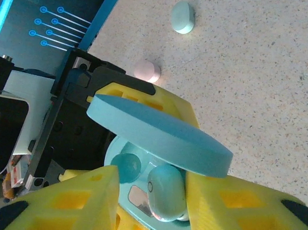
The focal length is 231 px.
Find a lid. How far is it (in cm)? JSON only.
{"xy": [160, 133], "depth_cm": 7.2}
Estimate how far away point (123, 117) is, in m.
0.077
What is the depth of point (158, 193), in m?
0.085
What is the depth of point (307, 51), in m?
0.302
